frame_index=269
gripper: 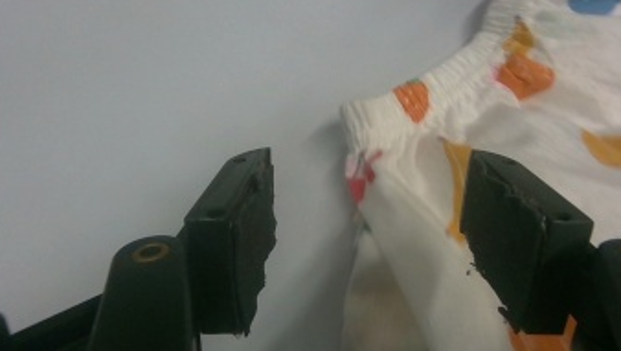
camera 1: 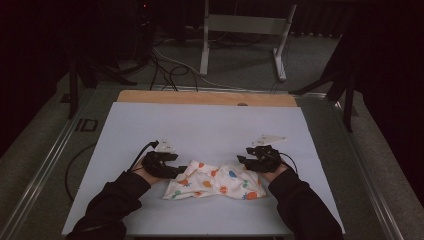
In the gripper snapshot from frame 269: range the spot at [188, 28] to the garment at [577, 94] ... 7.1in
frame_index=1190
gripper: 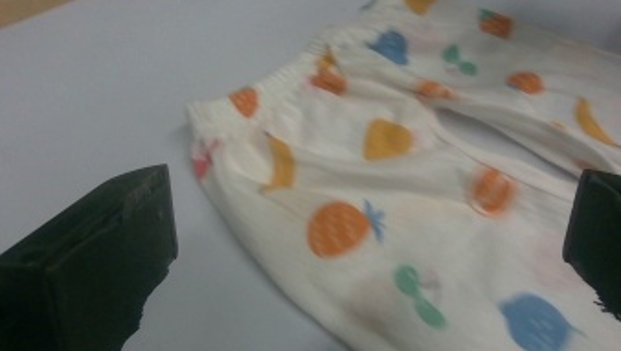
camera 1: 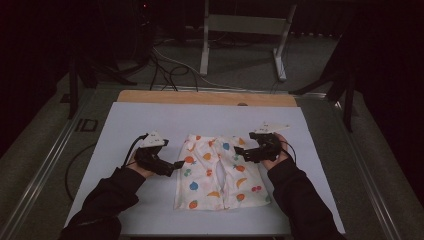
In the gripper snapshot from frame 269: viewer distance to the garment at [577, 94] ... 6.8in
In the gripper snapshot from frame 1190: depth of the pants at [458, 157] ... 8.4in
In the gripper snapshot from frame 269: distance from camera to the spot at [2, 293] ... 5.5in
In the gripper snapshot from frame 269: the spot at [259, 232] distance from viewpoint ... 3.5in
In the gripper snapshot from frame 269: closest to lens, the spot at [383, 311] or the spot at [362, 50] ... the spot at [383, 311]
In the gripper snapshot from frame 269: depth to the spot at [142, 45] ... 7.3in
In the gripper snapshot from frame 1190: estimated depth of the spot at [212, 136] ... 8.4in
